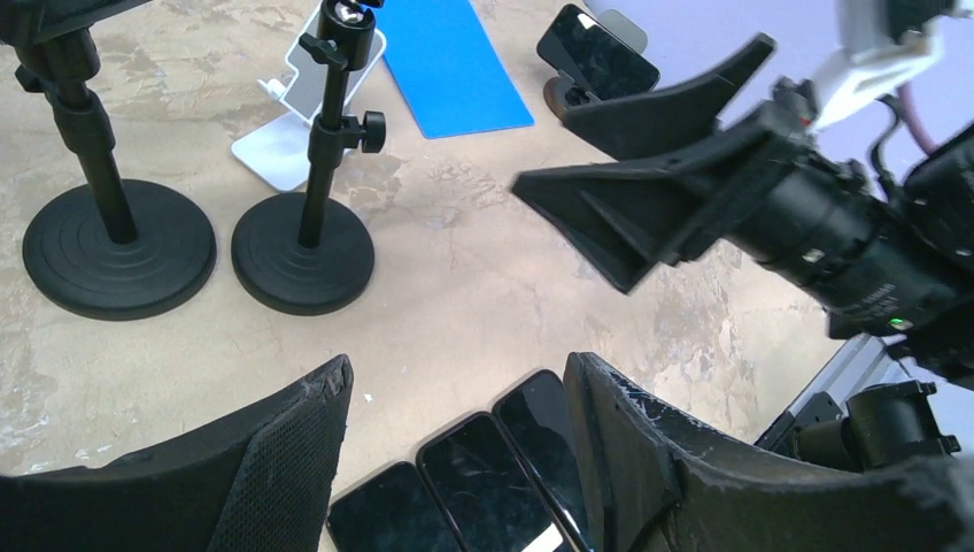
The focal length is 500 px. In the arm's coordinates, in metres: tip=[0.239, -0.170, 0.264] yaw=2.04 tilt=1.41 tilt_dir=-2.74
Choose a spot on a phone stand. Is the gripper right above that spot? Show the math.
Phone stand: at (302, 250)
Where the gripper would land: (343, 495)
Gap right in the image ~ -0.065 m
Gap up in the image ~ 0.173 m
Image right, in the arm's axes = (cos(yaw), sin(yaw)) = (cos(2.04), sin(2.04)) = (-0.452, 0.892)
Image up, in the arm's axes = (-sin(yaw), cos(yaw)) = (-0.892, -0.452)
Move = gap right * image right + gap up * image up = -0.065 * (-0.452, 0.892) + 0.173 * (-0.892, -0.452) = (-0.125, -0.136) m
Goal = tip + move = (0.239, -0.170) + (-0.125, -0.136) = (0.114, -0.306) m
Length of the move = sqrt((-0.125)**2 + (-0.136)**2) = 0.185 m
Lined up (within 0.02 m)? 0.185 >= 0.02, so no
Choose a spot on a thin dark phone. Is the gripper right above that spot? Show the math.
Thin dark phone: at (468, 465)
Where the gripper would land: (343, 495)
Gap right in the image ~ 0.088 m
Gap up in the image ~ 0.026 m
Image right, in the arm's axes = (cos(yaw), sin(yaw)) = (cos(2.04), sin(2.04)) = (-0.452, 0.892)
Image up, in the arm's axes = (-sin(yaw), cos(yaw)) = (-0.892, -0.452)
Move = gap right * image right + gap up * image up = 0.088 * (-0.452, 0.892) + 0.026 * (-0.892, -0.452) = (-0.063, 0.067) m
Goal = tip + move = (0.239, -0.170) + (-0.063, 0.067) = (0.176, -0.103) m
Length of the move = sqrt((-0.063)**2 + 0.067**2) = 0.092 m
Lined up (within 0.02 m)? 0.092 >= 0.02, so no
